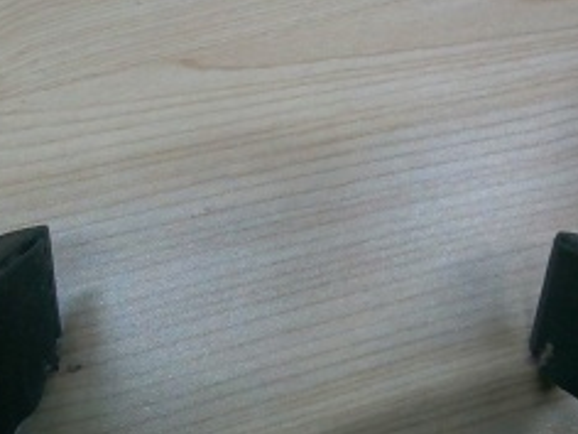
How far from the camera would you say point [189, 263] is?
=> 121 mm.
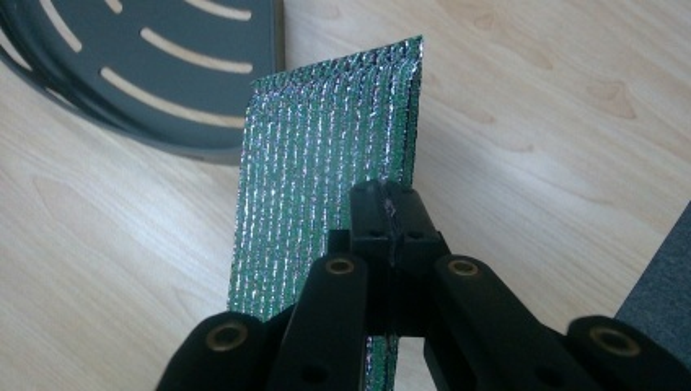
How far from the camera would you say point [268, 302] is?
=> 163 mm.
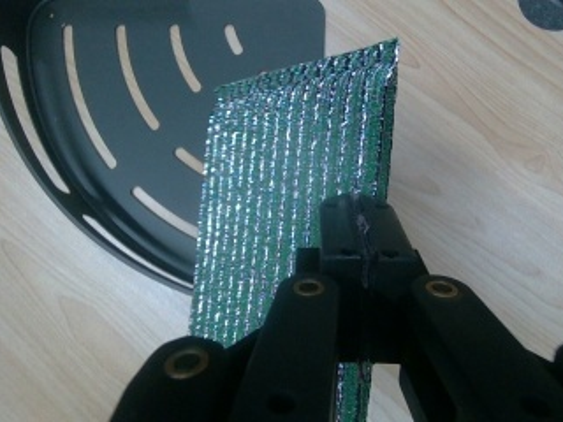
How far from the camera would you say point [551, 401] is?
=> 45 mm.
